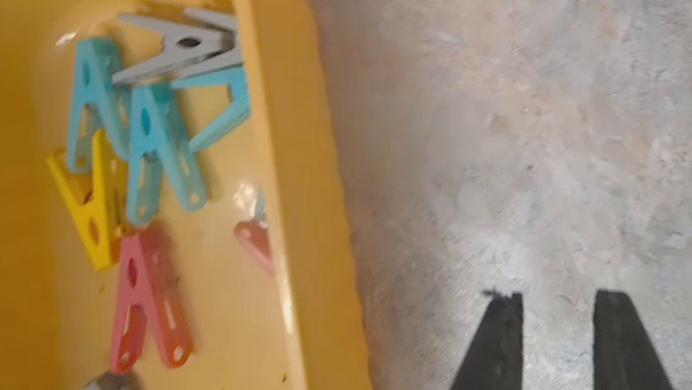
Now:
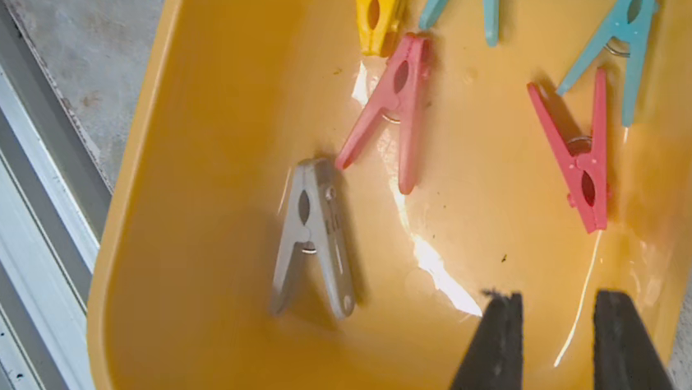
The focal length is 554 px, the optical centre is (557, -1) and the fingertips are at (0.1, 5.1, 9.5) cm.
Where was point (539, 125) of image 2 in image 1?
[253, 260]
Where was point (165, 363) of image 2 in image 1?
out of view
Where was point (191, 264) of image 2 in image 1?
out of view
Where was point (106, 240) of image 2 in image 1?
out of view
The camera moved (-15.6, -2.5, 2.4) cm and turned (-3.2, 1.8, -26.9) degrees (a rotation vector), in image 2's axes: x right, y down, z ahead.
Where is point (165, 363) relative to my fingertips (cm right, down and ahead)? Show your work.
In image 1: out of view, so can't triangulate
Depth by eye ~ 17.2 cm
Right of the camera ~ -12.2 cm
Down from the camera ~ 10.5 cm
From the fingertips = (right, down, depth) - fingertips = (-12.2, 10.5, 17.2) - (0.1, 5.1, 9.5) = (-12.3, 5.4, 7.7) cm
Between the fingers? no
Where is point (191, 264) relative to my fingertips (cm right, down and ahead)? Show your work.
In image 1: out of view, so can't triangulate
Depth by eye ~ 18.3 cm
Right of the camera ~ -12.1 cm
Down from the camera ~ 8.1 cm
From the fingertips = (right, down, depth) - fingertips = (-12.1, 8.1, 18.3) - (0.1, 5.1, 9.5) = (-12.2, 3.0, 8.8) cm
Between the fingers? no
